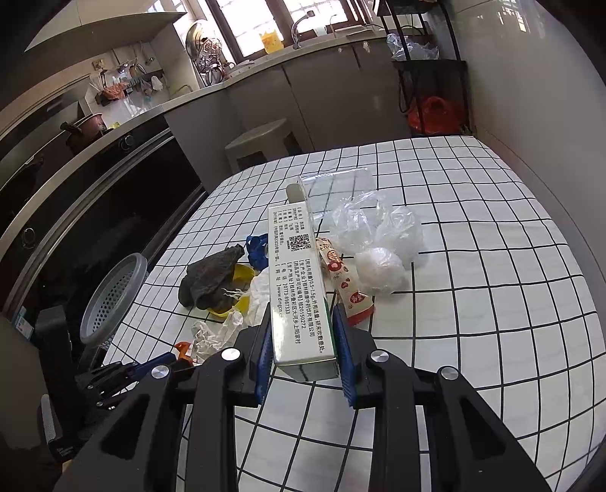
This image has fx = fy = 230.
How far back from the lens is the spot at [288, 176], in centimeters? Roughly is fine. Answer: 47 cm.
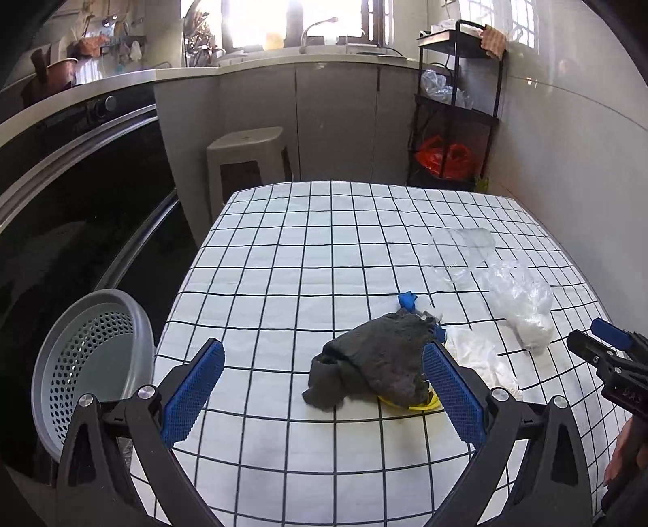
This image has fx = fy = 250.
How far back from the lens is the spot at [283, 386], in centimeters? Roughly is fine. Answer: 21 cm.
